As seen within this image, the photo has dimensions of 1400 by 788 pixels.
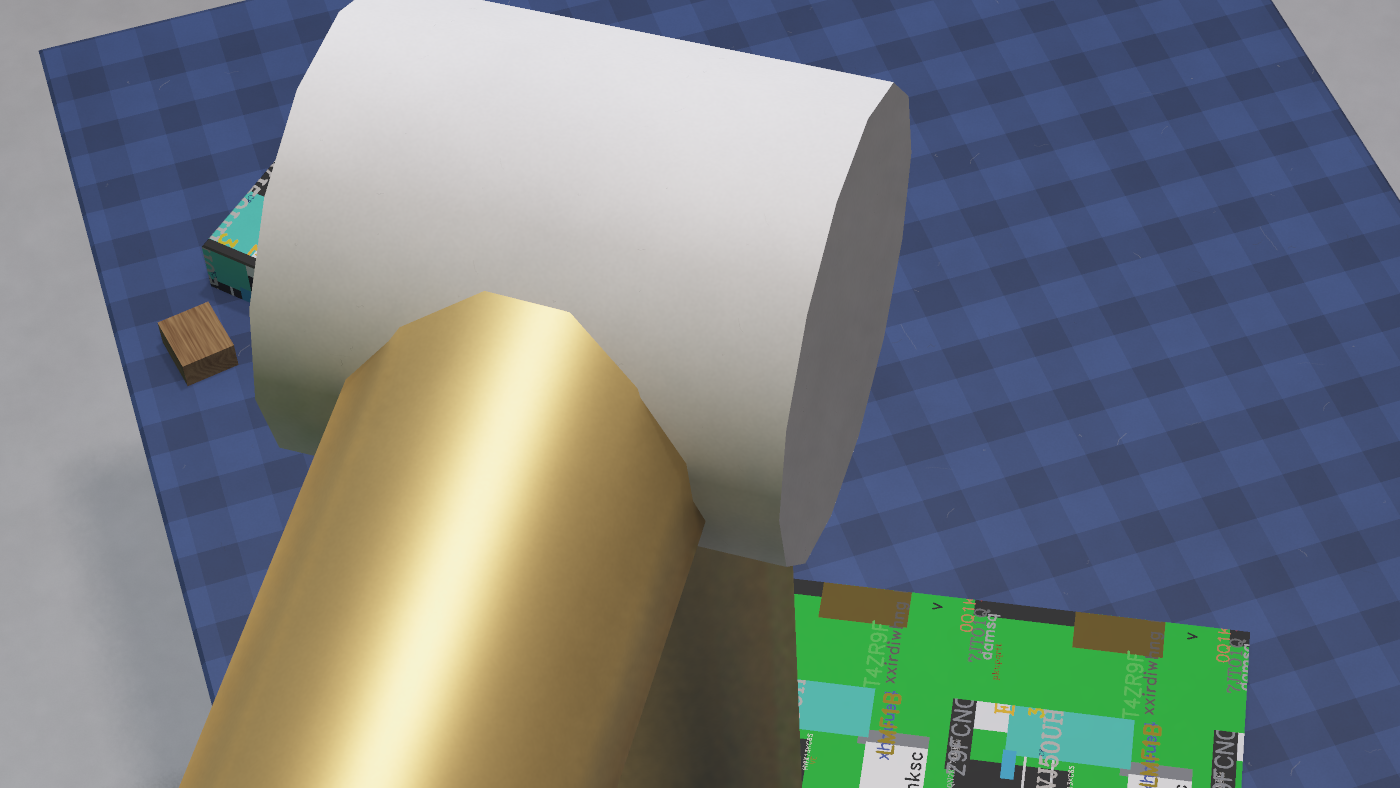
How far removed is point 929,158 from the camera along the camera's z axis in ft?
4.49

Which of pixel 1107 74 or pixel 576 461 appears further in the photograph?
pixel 1107 74

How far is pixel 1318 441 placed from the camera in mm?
1263

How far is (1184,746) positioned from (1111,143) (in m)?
0.33

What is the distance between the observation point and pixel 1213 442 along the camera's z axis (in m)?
1.26

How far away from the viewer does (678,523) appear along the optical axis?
1.841 ft

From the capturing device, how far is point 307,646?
0.53m

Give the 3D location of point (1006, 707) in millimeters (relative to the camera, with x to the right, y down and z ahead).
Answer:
(120, 123, 1169)

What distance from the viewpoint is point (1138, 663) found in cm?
118.0

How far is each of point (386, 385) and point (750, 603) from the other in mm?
137

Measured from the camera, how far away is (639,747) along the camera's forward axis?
0.69 metres

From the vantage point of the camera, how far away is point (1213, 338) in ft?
4.26

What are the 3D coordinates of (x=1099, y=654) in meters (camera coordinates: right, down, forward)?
(0.158, 0.103, 1.183)

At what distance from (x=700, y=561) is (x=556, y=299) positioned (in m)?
0.10

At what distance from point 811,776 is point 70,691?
3.091ft

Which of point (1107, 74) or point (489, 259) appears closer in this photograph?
point (489, 259)

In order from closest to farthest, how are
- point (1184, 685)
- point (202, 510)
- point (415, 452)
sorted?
point (415, 452)
point (1184, 685)
point (202, 510)
